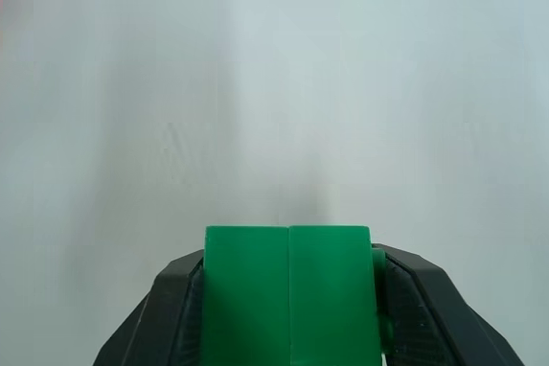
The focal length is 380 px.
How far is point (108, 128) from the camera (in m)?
0.161
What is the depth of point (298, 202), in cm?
15.5
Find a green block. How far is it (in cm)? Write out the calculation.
Position in the image: (332, 301)
Endpoints: (289, 298), (374, 296)
Span in the image = √((374 - 289)² + (298 - 296)²) = 85 px
Real span ≈ 1.8 cm
Distance from the camera = focal length · real span / span in the image = 380 · 1.8 / 85 = 8.0 cm
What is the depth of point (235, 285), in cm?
8.2
